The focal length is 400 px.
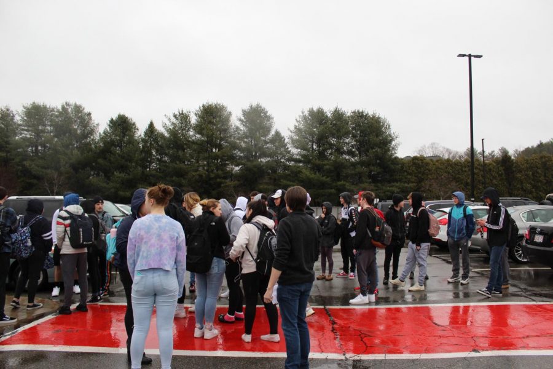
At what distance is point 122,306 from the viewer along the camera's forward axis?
6.91 meters

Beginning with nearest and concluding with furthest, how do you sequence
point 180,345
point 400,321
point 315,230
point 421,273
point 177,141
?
point 315,230
point 180,345
point 400,321
point 421,273
point 177,141

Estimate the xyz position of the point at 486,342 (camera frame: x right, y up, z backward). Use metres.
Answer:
(2.66, -2.01, -5.05)

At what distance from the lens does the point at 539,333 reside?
5.38 m

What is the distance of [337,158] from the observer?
3188 cm

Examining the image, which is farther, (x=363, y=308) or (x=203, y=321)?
(x=363, y=308)

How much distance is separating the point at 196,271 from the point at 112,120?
114ft

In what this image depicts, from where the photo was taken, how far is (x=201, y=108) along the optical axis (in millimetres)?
35188

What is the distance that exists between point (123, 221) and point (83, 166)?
35338 millimetres

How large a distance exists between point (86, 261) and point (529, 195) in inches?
1686

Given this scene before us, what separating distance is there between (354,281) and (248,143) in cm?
2713

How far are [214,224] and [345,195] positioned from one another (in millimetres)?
4221

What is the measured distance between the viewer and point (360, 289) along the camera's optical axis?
23.1ft

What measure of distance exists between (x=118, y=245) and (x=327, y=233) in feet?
16.4

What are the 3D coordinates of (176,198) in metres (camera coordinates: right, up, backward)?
(-1.61, -0.22, -6.36)

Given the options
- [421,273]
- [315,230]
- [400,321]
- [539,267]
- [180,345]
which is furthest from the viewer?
[539,267]

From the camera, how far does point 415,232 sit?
7992 mm

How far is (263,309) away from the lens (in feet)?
21.9

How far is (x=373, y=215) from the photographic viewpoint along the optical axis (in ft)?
22.3

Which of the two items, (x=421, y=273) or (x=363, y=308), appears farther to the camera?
(x=421, y=273)

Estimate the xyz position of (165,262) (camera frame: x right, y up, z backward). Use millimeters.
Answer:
(-1023, -723, -3670)

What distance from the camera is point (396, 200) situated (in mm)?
8539
